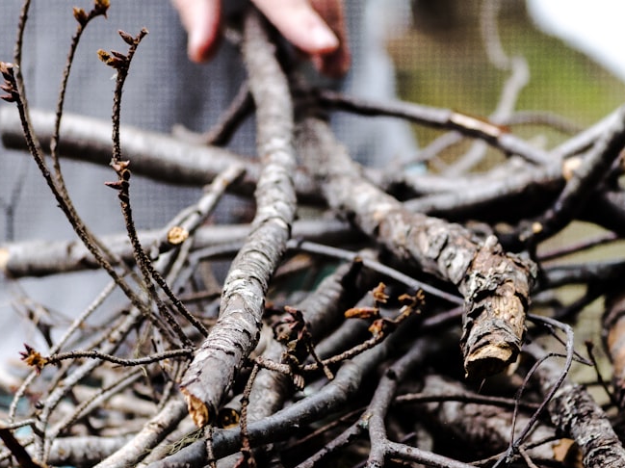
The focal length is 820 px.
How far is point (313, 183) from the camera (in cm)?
48.7
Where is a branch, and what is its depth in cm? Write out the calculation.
Location: (261, 237)
Edge pixels: (206, 422), (258, 17)
Size in pixels = √((258 − 206)² + (422 − 17)²) = 408 px
True size ≈ 17.0 cm
Depth = focal length × true size ÷ size in pixels = 820 × 17.0 ÷ 408 = 34.2 cm
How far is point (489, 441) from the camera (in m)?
0.385
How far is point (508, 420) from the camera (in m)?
0.384
